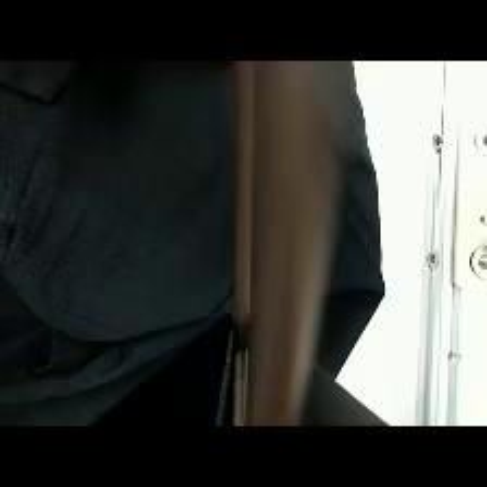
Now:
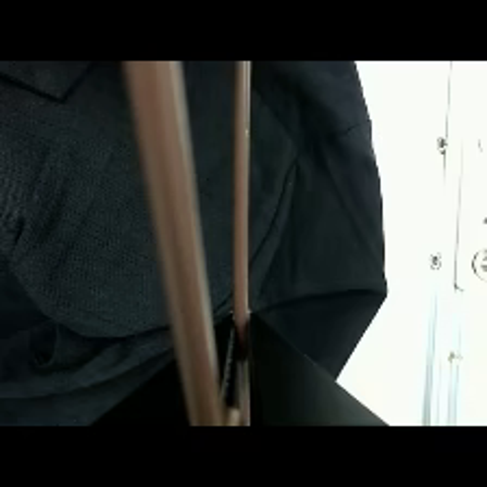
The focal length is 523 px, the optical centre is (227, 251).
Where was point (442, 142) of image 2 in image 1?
[438, 140]
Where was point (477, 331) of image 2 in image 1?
[475, 329]
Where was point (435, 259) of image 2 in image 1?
[433, 257]
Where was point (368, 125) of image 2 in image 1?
[362, 122]
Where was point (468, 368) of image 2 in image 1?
[467, 366]
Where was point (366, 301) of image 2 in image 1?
[363, 300]
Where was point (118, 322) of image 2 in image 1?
[114, 326]
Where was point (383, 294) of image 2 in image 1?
[381, 294]
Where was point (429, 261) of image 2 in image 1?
[427, 260]
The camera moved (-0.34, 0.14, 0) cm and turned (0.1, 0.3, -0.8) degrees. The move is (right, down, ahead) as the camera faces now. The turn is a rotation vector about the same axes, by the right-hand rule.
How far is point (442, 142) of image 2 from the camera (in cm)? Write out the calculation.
Match in image 1: (438, 140)
Lens distortion: small
Corrected for the turn = (438, 140) rotated by (-0.1, -0.3, 0.8) degrees = (436, 144)
Disparity in x = 436 - 442 = -6 px, too small to triangulate
Depth by eye: about 30.7 cm
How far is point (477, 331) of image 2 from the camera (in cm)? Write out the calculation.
Match in image 1: (475, 329)
Lens distortion: small
Corrected for the turn = (475, 329) rotated by (-0.1, -0.3, 0.8) degrees = (471, 333)
Disparity in x = 471 - 477 = -6 px, too small to triangulate
Depth by eye: about 30.8 cm
